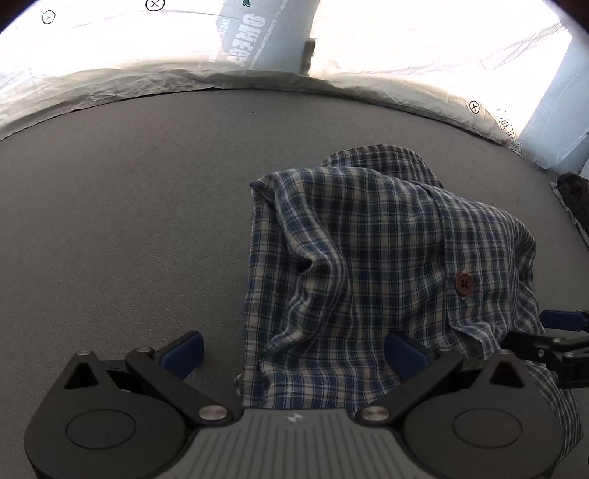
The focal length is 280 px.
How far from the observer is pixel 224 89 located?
354 millimetres

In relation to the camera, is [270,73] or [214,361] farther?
[270,73]

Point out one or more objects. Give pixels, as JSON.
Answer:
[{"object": "grey table", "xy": [110, 221]}]

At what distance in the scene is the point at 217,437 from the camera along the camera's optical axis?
0.171 feet

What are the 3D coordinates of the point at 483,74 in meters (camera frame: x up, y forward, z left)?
(0.347, 0.307, -0.340)

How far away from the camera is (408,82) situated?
34.2cm

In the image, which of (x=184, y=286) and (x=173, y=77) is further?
(x=173, y=77)

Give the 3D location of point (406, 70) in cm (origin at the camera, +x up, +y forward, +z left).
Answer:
(31.0, 32.0, -17.6)

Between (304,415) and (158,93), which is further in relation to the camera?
(158,93)

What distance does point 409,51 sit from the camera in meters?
0.289

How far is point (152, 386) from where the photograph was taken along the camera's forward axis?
0.227ft

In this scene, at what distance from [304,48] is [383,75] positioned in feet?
0.430

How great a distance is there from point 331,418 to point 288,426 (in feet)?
0.037

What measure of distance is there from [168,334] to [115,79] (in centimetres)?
38.8

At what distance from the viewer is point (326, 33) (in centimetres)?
26.9

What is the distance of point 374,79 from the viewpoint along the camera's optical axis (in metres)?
0.339

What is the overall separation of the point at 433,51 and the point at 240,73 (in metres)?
0.300

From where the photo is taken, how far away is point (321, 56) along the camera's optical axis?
0.302 meters
